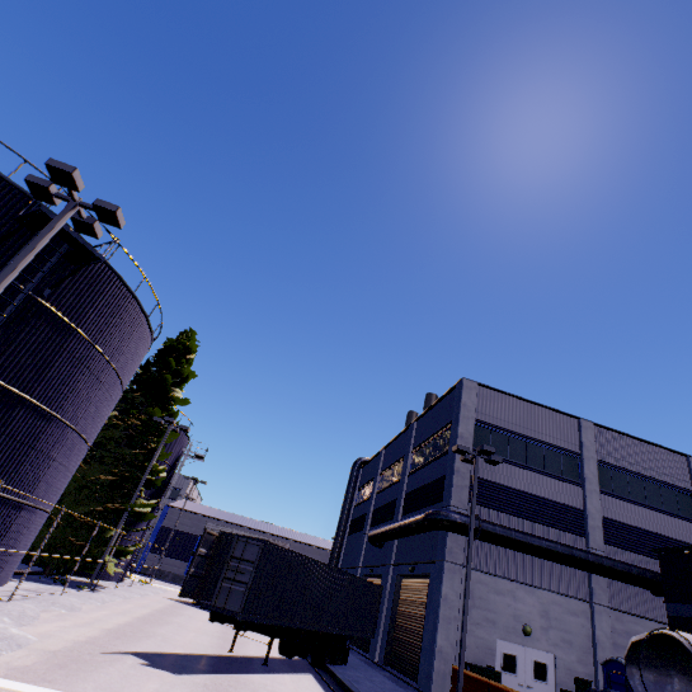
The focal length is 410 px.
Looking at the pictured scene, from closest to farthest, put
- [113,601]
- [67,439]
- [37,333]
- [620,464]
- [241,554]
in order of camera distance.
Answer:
[241,554] < [37,333] < [67,439] < [113,601] < [620,464]

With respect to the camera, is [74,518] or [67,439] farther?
[74,518]

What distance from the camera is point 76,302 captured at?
55.6 ft

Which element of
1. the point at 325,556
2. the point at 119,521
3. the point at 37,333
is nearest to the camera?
the point at 37,333

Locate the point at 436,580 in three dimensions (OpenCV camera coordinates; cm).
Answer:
(435, 1116, 1895)

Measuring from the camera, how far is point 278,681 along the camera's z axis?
520 inches

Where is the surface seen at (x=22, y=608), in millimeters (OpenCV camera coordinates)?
(-10631, 8722, 13997)

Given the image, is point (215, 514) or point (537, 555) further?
point (215, 514)

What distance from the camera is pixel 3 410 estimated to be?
14732mm

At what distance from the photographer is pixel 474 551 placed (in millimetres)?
19528

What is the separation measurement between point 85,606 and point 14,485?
690cm

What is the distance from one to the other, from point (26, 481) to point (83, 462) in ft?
41.4

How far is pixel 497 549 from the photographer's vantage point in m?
19.8

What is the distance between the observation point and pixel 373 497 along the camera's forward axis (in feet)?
116

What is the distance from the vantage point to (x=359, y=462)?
143ft

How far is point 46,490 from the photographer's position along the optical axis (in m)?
17.5

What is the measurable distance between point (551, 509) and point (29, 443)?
24263mm

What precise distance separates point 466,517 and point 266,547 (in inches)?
379

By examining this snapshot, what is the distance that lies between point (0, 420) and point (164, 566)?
50.8 meters

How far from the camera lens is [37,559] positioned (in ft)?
77.4

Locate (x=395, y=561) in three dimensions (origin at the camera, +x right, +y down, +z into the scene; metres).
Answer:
(3.25, 13.72, 25.48)

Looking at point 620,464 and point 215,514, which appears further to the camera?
point 215,514

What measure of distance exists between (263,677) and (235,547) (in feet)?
13.2
